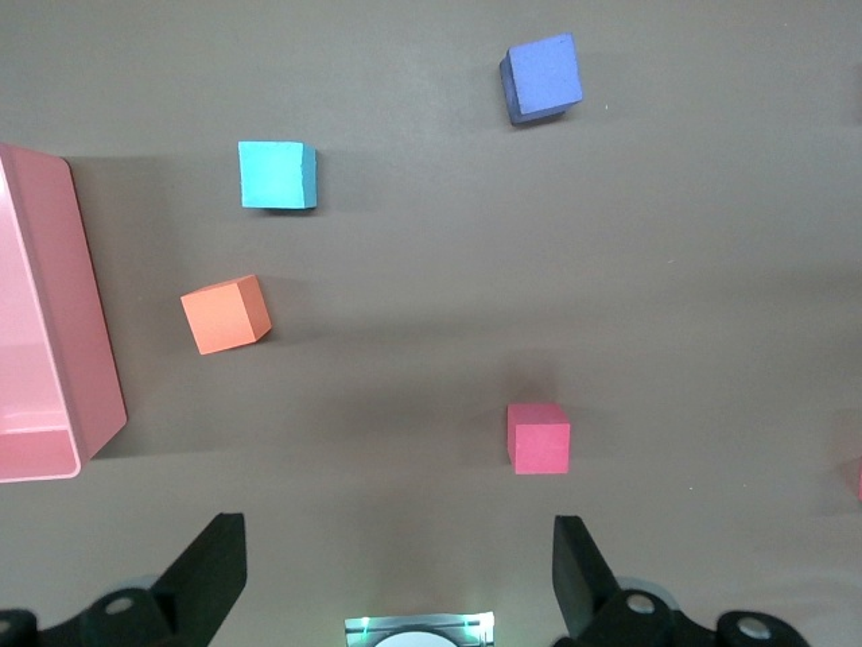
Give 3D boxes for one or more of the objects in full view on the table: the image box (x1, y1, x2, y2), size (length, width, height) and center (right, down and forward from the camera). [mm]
1. blue cube: [238, 142, 317, 209]; [65, 59, 60]; [-145, -146, 519] mm
2. orange cube: [182, 275, 272, 355]; [66, 64, 62]; [-208, -13, 549] mm
3. pink cube: [508, 403, 571, 474]; [65, 63, 59]; [116, 125, 589] mm

